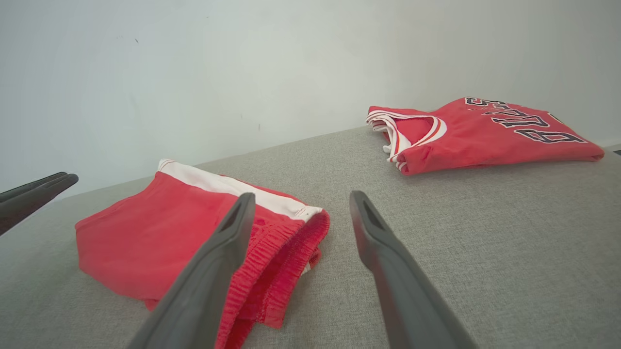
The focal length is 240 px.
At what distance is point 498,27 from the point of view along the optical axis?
0.489 meters

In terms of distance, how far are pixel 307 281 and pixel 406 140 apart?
197 millimetres

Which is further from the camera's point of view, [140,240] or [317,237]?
[140,240]

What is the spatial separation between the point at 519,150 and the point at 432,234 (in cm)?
13.7

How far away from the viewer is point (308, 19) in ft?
1.590

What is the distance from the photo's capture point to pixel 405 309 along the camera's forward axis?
60 millimetres

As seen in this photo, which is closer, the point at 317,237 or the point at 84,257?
the point at 317,237

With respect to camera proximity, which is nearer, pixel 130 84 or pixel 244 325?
pixel 244 325

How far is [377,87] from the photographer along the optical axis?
555 millimetres

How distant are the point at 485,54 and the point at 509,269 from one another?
1.858 feet

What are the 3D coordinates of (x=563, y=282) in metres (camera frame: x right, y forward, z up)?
(0.169, 0.150, -0.061)

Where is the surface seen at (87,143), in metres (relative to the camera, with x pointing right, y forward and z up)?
(-0.599, 0.612, 0.132)

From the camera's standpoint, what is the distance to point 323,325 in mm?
164

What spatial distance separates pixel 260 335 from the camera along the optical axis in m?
0.170

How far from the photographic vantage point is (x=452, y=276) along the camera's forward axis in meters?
0.171

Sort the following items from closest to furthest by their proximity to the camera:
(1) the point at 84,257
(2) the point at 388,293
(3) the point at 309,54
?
(2) the point at 388,293 → (1) the point at 84,257 → (3) the point at 309,54

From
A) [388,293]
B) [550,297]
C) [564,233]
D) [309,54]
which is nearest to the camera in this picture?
[388,293]

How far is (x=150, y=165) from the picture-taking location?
2.134 ft

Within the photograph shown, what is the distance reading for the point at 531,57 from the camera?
517 mm

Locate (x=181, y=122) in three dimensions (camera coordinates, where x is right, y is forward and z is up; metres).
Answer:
(-0.328, 0.593, 0.176)

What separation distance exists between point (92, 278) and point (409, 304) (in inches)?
12.81

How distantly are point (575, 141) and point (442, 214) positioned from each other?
0.183 meters

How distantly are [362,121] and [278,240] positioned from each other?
19.50 inches
